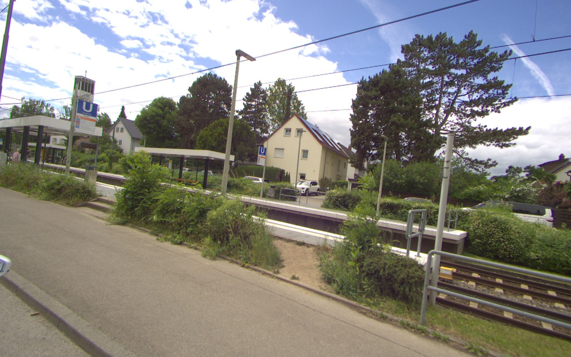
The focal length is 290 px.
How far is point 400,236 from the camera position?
42.4 ft

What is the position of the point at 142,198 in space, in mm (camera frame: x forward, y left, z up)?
(7133, 3523, -276)

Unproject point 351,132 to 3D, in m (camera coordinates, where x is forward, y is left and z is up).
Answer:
(37.12, -8.25, 6.57)

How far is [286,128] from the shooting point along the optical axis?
39.2 meters

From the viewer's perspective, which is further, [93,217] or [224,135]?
[224,135]

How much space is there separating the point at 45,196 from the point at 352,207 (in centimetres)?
1412

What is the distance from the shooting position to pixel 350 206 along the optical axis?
17335mm

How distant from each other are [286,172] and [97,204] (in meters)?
30.4

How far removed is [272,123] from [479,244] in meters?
58.0

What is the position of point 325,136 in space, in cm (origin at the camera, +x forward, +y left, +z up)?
(4516, -596, 737)

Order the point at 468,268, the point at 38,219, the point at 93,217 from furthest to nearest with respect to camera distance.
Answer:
the point at 468,268 → the point at 93,217 → the point at 38,219

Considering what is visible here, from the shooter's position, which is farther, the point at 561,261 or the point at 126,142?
the point at 126,142

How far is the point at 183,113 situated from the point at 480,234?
4543 centimetres

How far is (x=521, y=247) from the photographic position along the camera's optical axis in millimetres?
11583

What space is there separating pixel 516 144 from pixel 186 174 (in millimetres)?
36038

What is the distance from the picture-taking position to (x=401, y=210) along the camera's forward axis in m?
15.7

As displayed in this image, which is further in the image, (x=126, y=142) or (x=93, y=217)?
(x=126, y=142)

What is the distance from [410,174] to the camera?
24864 mm

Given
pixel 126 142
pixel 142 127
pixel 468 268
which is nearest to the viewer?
pixel 468 268

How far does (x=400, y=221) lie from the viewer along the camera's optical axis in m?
14.6

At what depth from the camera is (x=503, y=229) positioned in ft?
39.3

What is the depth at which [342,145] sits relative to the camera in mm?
59018

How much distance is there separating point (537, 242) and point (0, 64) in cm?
2446
